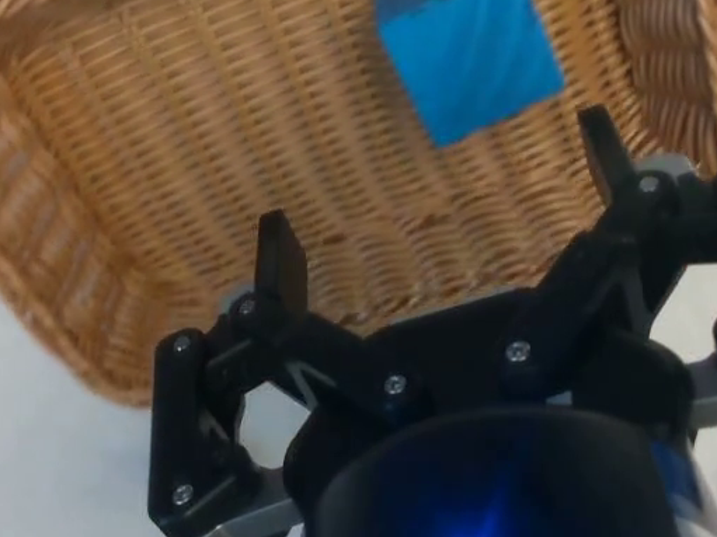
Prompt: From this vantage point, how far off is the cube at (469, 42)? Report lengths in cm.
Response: 29.5 centimetres or so.

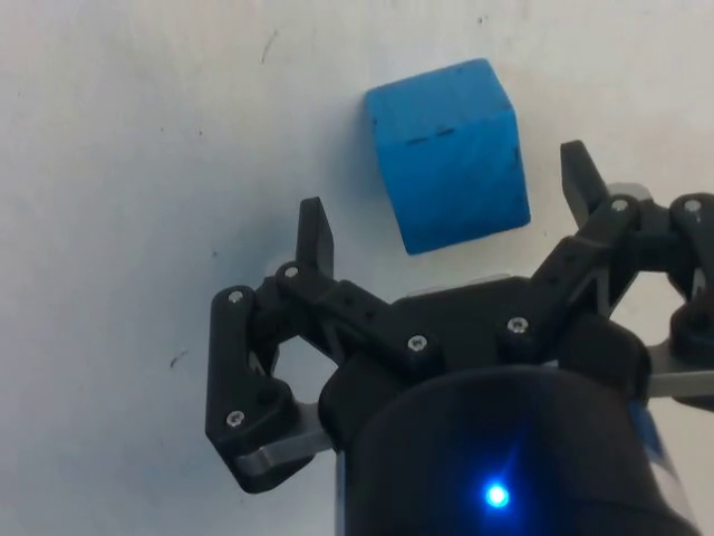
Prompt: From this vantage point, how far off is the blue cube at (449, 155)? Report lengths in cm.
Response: 23.8 centimetres or so.

